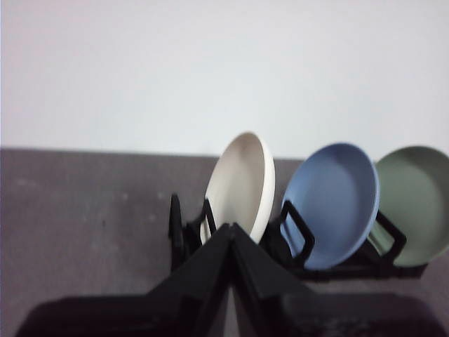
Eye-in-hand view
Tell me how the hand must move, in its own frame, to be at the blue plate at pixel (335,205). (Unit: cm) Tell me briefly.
It's 16.1cm right, 15.2cm down and 33.3cm forward in the gripper's frame.

